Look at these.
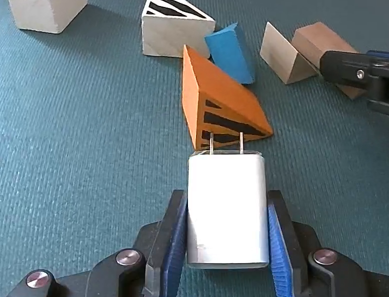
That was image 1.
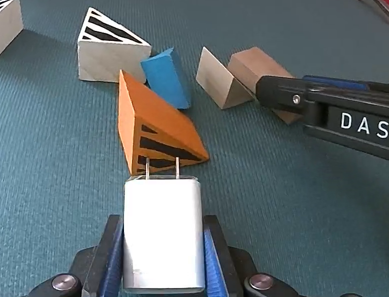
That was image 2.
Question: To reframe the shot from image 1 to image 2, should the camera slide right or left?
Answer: right

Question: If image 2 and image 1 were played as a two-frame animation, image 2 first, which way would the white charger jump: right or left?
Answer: right

